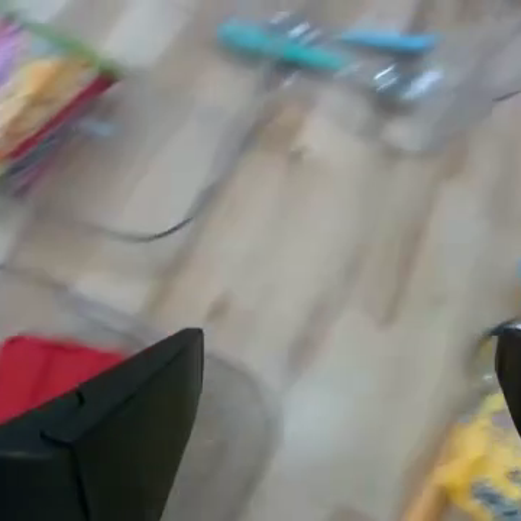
measured fingertip distance to the red packet @ (x=47, y=379): 18.2 centimeters
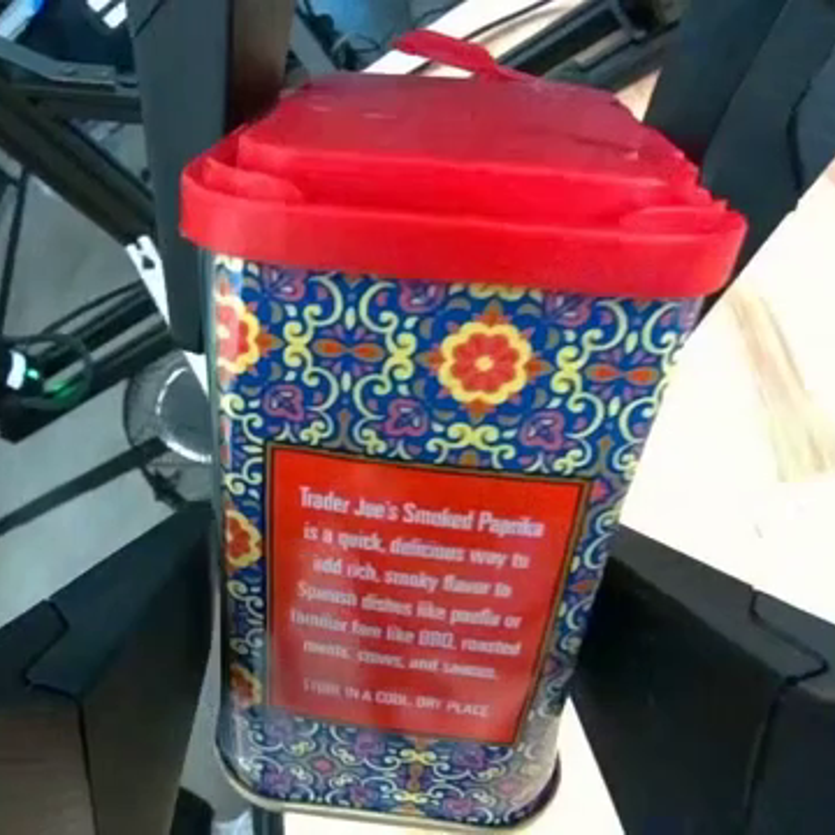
measured fingertip distance to the paprika tin @ (x=416, y=534): 3.6 centimeters
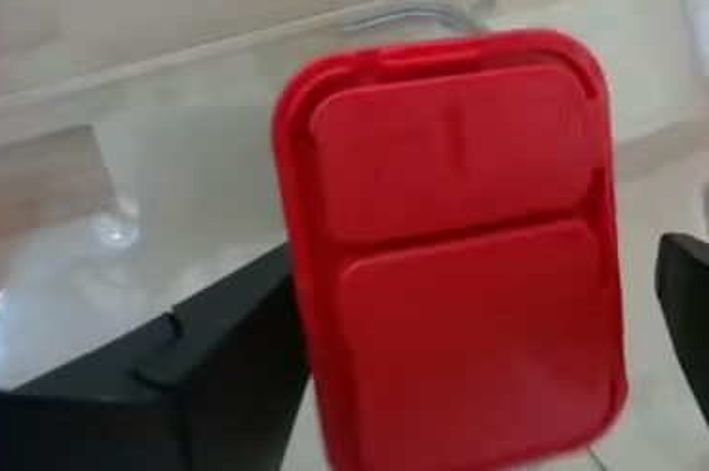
measured fingertip distance to the red-lidded container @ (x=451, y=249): 2.7 centimeters
